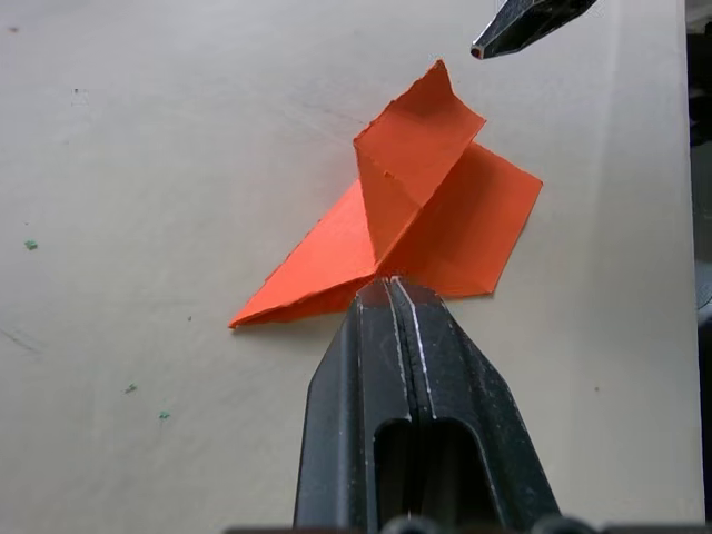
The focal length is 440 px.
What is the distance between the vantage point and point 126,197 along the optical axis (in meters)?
0.17

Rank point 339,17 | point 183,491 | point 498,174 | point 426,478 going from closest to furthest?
point 426,478
point 183,491
point 498,174
point 339,17

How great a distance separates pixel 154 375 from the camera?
0.441ft

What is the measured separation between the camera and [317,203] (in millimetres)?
184

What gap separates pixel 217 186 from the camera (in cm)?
18.1

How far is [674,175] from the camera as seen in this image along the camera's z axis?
21.3 centimetres

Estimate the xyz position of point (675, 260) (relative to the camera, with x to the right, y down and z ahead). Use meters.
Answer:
(0.133, -0.002, 0.181)

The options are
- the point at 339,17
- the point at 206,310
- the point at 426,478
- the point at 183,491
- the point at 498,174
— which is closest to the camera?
the point at 426,478

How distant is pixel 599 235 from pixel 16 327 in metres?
0.23

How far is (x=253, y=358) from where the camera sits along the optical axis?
5.62 inches

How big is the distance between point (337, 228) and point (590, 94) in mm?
180

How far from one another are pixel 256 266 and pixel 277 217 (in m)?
0.03

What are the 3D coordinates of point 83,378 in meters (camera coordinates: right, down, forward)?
(-0.082, 0.034, 0.130)

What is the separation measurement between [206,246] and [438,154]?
0.09 meters

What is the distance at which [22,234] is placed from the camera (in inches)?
6.07

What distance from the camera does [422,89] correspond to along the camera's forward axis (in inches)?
6.36

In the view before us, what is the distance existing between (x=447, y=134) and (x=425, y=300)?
10.3 centimetres

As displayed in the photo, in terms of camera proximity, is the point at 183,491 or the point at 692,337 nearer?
the point at 183,491

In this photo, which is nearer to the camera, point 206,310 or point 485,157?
point 206,310

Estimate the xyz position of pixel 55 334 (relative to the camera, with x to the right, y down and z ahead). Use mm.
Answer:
(-95, 22, 136)

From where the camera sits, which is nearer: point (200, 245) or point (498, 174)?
point (200, 245)

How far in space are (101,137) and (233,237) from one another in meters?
0.08

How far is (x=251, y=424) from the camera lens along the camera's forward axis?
13.0cm
